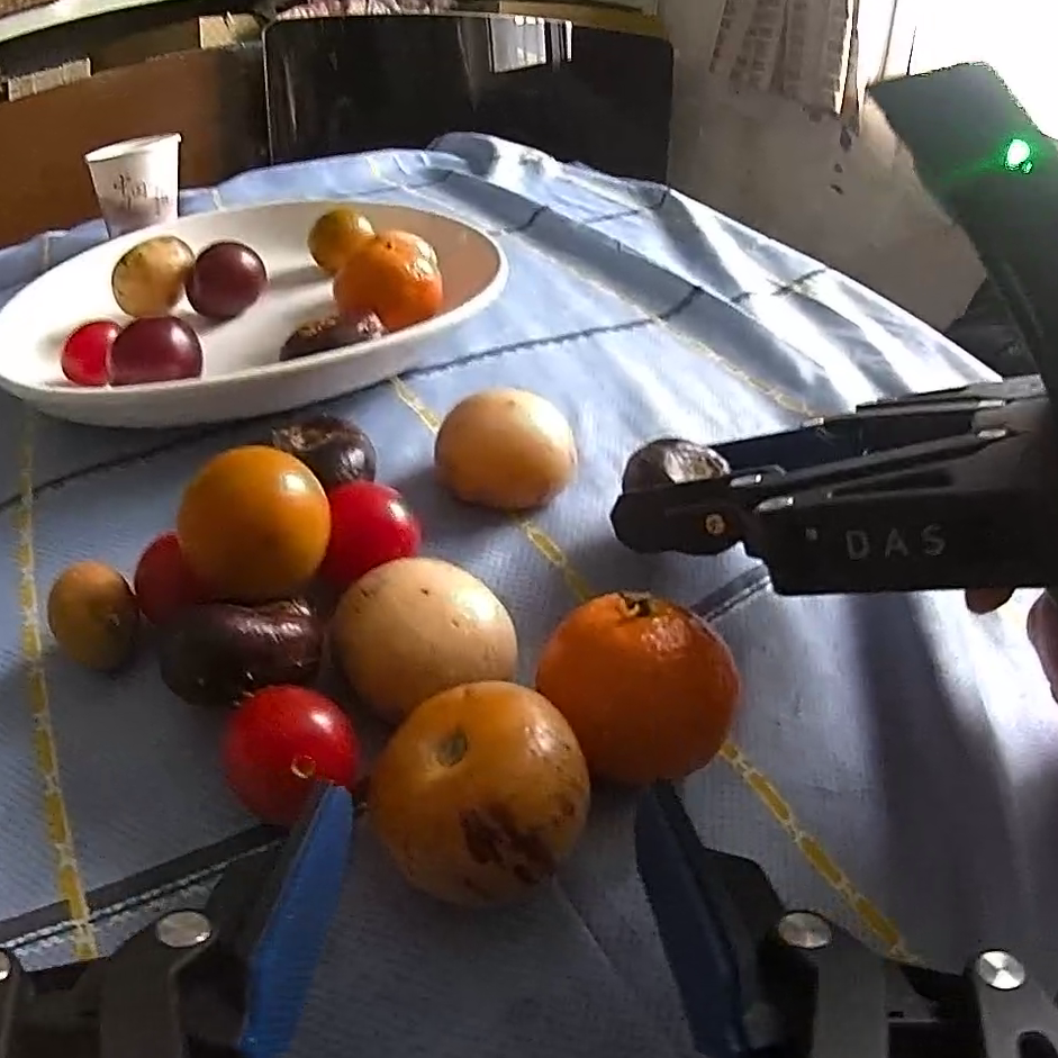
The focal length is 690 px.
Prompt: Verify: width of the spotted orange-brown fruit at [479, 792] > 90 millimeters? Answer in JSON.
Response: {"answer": false}

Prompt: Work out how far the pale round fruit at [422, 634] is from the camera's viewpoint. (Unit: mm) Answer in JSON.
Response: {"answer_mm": 153}

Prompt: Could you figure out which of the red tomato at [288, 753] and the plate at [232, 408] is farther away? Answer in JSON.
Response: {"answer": "plate"}

